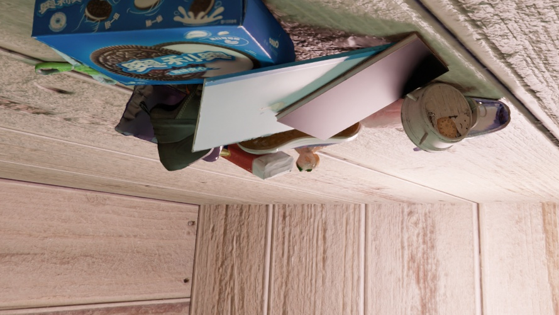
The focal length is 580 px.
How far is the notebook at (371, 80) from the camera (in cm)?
77.2
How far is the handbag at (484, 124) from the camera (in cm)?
100.7
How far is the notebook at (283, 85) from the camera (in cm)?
73.9
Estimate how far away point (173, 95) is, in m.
0.874
